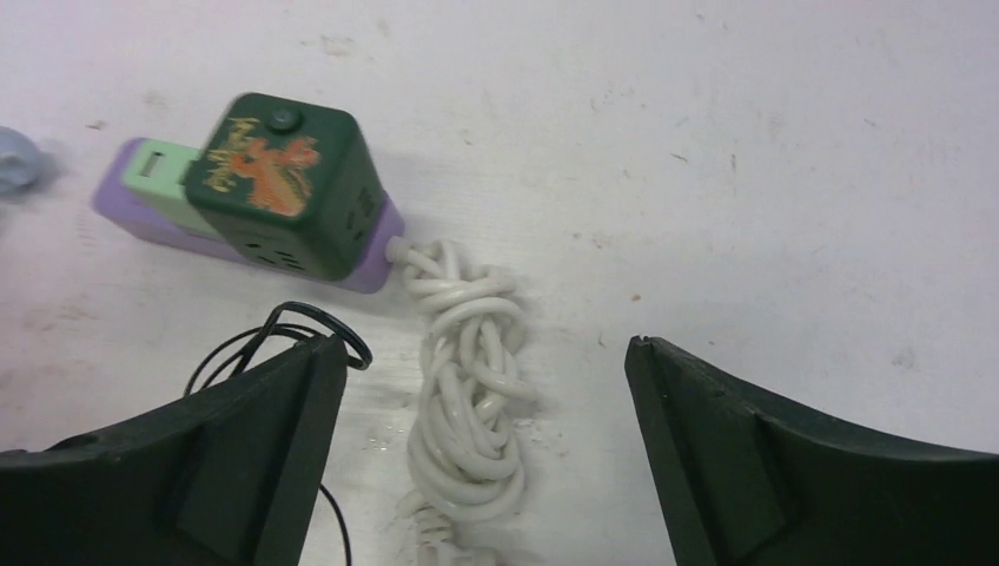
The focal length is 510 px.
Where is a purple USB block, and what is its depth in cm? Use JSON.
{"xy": [119, 205], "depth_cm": 26.4}
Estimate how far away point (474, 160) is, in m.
0.30
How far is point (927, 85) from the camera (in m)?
0.30
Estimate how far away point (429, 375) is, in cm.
23.0
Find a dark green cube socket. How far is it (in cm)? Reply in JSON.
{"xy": [282, 185], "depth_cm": 19.2}
